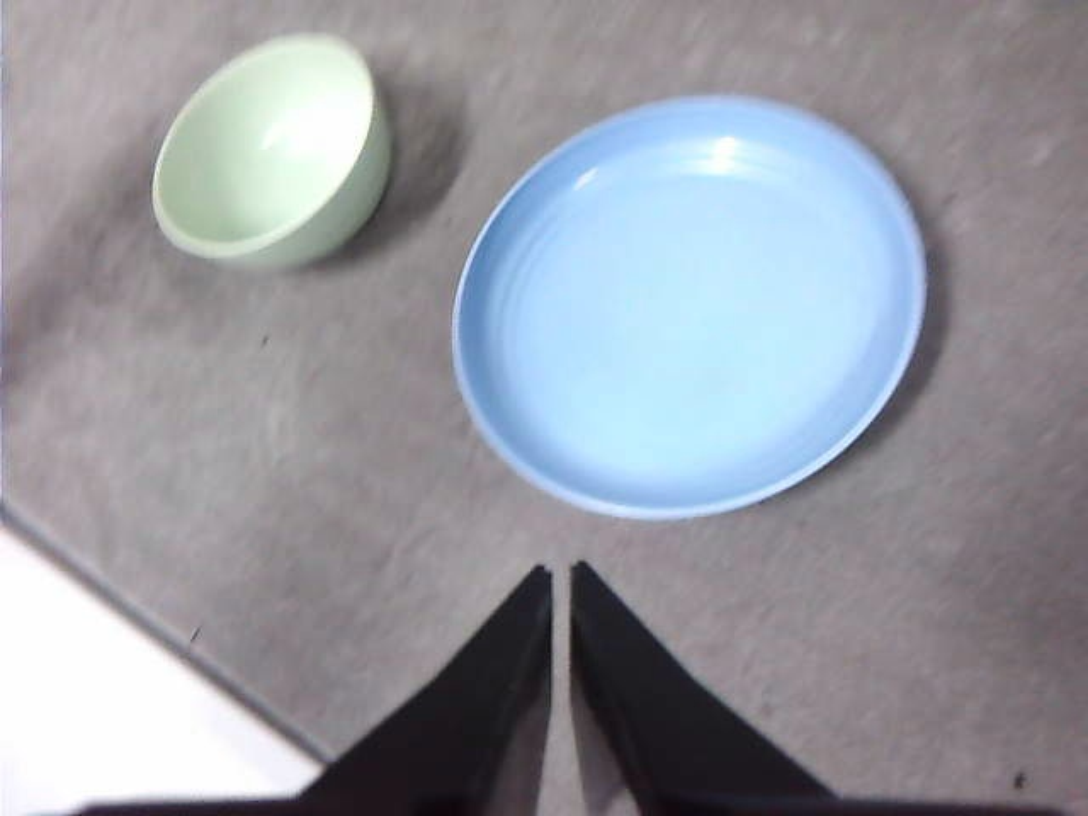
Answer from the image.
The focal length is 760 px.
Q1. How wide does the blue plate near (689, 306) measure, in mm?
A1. 200 mm

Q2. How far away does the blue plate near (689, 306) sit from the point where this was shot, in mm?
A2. 348 mm

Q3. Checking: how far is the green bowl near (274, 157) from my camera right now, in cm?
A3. 46.3 cm

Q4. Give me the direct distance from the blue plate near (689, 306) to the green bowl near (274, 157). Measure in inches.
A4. 10.9 in

